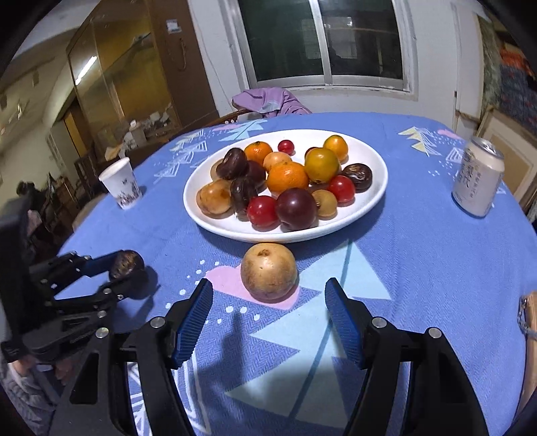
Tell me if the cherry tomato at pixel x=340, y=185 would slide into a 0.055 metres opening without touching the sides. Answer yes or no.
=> yes
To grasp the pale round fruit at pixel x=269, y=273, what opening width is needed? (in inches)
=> 1.7
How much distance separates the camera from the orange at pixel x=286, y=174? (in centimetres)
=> 21.3
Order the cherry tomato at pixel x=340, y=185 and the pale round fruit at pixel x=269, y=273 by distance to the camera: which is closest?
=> pale round fruit
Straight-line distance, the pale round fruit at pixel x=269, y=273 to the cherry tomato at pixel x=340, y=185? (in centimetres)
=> 12.0
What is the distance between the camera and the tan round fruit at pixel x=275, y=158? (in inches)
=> 9.8
